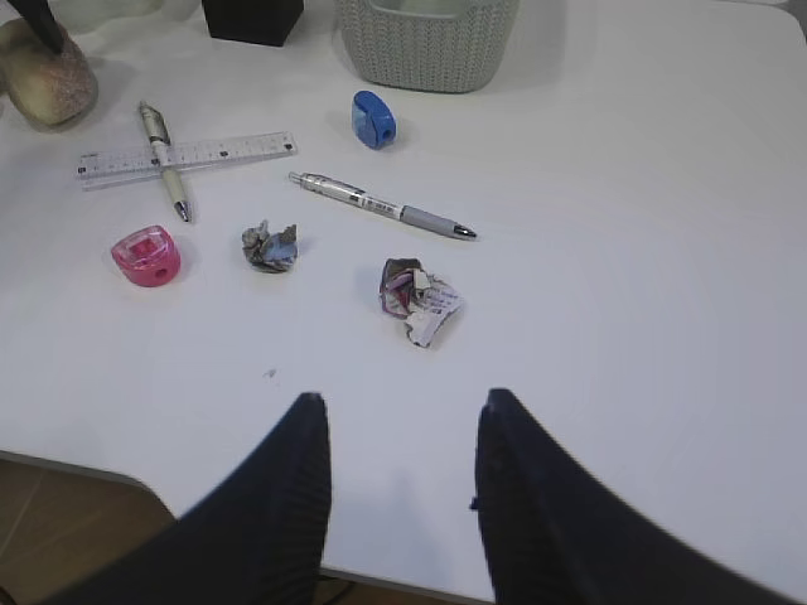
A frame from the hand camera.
**Moving the small paper wad located at column 416, row 296 toward the translucent pink plastic sharpener located at column 146, row 255: is that a move to the left or to the right in this view?**
left

**gripper needs to line up with the pen located at column 318, row 183 — move left or right?**
left

**As the frame is displayed, does the pen located at column 318, row 183 sit down or up from the small paper wad located at column 416, row 296?**
up

